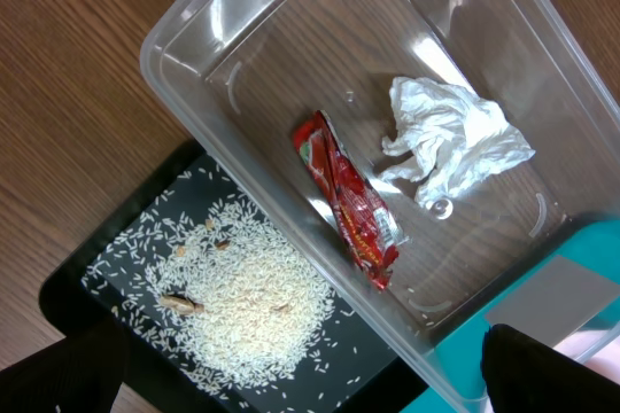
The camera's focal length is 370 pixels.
<question>Assuming grippers parked at each side edge of the image and the closer one picks things up, will the left gripper pick up the white tissue?</question>
<answer>No</answer>
<question>Assuming grippers parked at each side edge of the image and the closer one picks things up, will the right gripper pick up the white tissue?</question>
<answer>Yes</answer>
